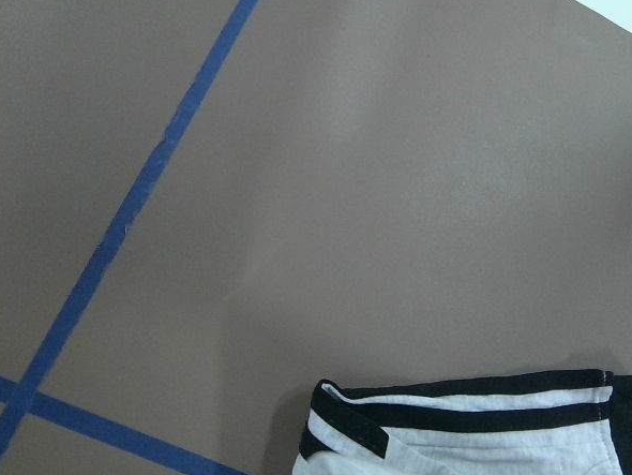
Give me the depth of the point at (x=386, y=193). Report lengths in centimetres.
I'd estimate 30.2 centimetres.
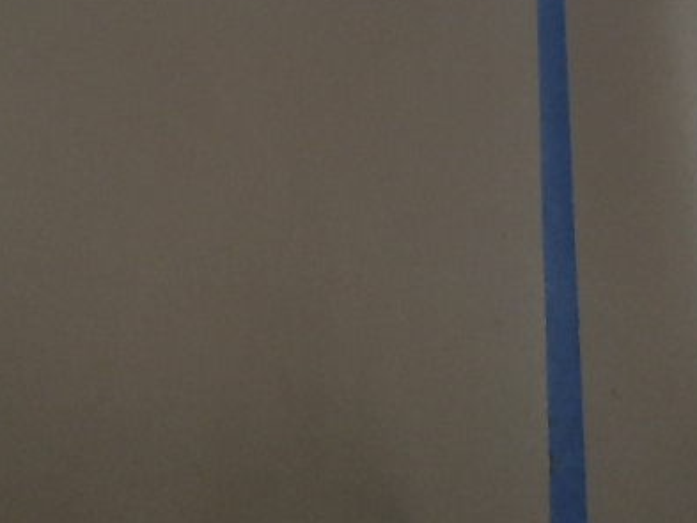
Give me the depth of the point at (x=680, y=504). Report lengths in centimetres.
I'd estimate 22.2 centimetres.
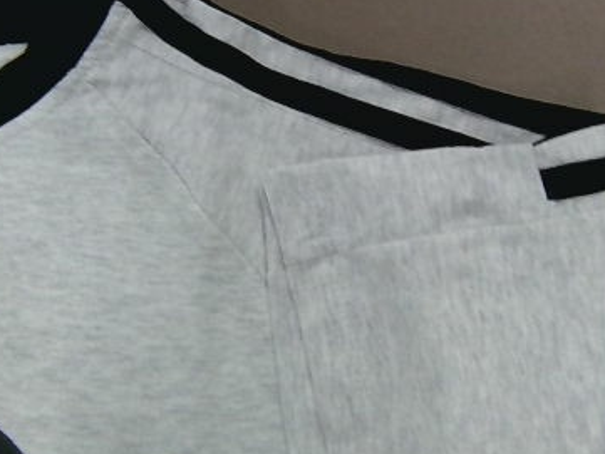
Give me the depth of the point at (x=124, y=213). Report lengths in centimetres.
I'd estimate 29.8 centimetres.
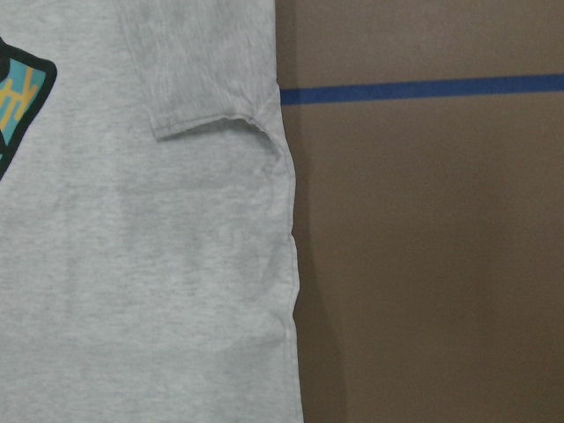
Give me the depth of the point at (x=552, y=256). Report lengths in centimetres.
I'd estimate 22.7 centimetres.
